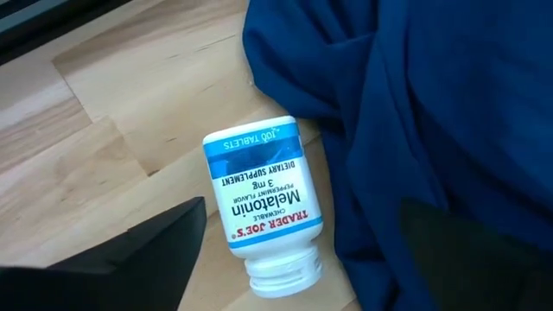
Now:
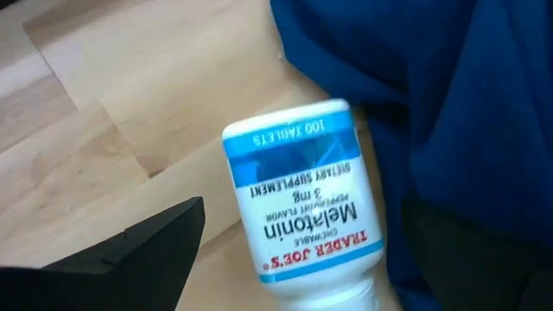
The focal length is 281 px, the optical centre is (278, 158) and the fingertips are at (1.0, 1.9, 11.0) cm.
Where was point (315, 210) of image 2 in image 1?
[269, 195]
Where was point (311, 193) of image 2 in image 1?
[265, 182]
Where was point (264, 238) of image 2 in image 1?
[232, 215]
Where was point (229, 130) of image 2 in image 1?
[207, 138]
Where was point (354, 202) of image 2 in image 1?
[298, 189]
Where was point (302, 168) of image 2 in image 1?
[259, 164]
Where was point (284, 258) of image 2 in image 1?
[246, 230]
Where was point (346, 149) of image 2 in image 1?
[291, 151]
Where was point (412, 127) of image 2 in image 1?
[346, 136]
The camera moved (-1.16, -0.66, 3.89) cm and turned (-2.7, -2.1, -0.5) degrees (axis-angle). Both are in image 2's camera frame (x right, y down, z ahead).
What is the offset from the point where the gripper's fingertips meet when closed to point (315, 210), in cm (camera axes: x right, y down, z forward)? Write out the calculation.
Same point in image 1: (269, 195)
Lens distortion: small
Without the rotation = (269, 195) rotated by (2.7, 2.1, 0.5) degrees = (279, 182)
Parallax in x = 279 - 315 = -36 px
Pixels from centre = 279 - 278 = 1 px
Depth = (focal length * move right - pixels from centre * move ahead) / parallax = (281 * (-1.16) - 1 * 3.89) / (-36) = (-325.96 - 3.89) / (-36) = -329.85 / (-36) = 9.2 cm
Right of the camera = (x - centre x) * depth / focal length = (315 - 278) * 9.2 / 281 = 1.2 cm
Down from the camera = (y - centre y) * depth / focal length = (210 - 158) * 9.2 / 281 = 1.7 cm
Offset = (right, down, depth) - fingertips = (1.2, 1.7, 9.2) - (1.0, 1.9, 11.0) = (0.2, -0.2, -1.8) cm
Is that point where the fingertips would close? yes
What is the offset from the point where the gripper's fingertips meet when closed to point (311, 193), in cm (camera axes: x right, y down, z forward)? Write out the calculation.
Same point in image 1: (265, 182)
Lens distortion: small
Without the rotation = (265, 182) rotated by (2.7, 2.1, 0.5) degrees = (275, 169)
Parallax in x = 275 - 311 = -36 px
Pixels from centre = 275 - 278 = -3 px
Depth = (focal length * move right - pixels from centre * move ahead) / parallax = (281 * (-1.16) - (-3) * 3.89) / (-36) = (-325.96 - (-11.67)) / (-36) = -314.29 / (-36) = 8.7 cm
Right of the camera = (x - centre x) * depth / focal length = (311 - 278) * 8.7 / 281 = 1.0 cm
Down from the camera = (y - centre y) * depth / focal length = (193 - 158) * 8.7 / 281 = 1.1 cm
Offset = (right, down, depth) - fingertips = (1.0, 1.1, 8.7) - (1.0, 1.9, 11.0) = (0.0, -0.8, -2.3) cm
Is that point where the fingertips would close? maybe
